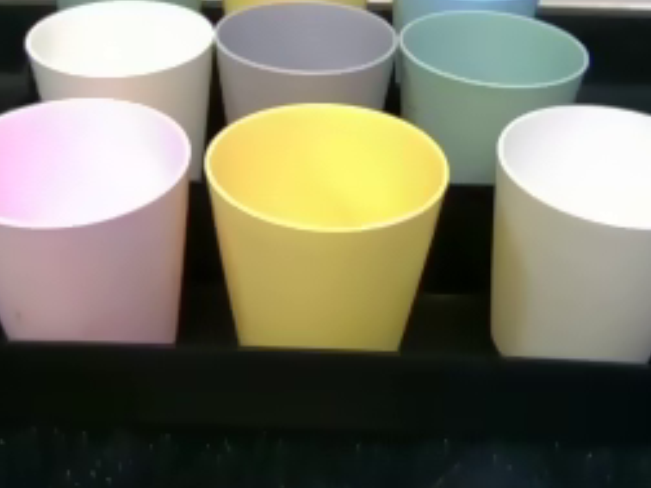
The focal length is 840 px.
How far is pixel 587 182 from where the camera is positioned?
28.5cm

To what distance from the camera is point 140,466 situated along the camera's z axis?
0.269 meters

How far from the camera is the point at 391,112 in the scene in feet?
1.137

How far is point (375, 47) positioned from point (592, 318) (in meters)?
0.146

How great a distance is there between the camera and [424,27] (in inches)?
13.52

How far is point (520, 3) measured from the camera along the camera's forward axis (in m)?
0.386

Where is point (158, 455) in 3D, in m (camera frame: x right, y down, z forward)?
(-0.054, 0.068, 0.273)

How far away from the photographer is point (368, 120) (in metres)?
0.279

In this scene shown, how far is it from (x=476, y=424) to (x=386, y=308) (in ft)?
0.170

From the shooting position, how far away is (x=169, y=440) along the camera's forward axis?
279mm

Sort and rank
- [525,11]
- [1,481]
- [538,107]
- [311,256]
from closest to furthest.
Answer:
1. [311,256]
2. [1,481]
3. [538,107]
4. [525,11]

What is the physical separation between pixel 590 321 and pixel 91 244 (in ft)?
0.492

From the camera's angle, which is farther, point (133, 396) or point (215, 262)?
point (215, 262)

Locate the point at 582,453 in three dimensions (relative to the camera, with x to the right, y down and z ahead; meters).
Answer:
(0.084, 0.068, 0.281)

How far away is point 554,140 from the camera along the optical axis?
0.916ft

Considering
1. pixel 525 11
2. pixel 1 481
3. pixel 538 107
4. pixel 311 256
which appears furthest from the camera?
pixel 525 11

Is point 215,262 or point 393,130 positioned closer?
point 393,130

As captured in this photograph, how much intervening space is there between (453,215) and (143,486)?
0.478ft

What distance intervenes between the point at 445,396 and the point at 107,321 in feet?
0.352

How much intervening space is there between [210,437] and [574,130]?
15.8 cm

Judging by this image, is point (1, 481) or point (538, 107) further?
point (538, 107)

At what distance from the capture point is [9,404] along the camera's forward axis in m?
0.271

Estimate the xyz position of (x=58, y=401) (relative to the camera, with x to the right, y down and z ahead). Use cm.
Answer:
(-8.6, 5.0, 26.9)
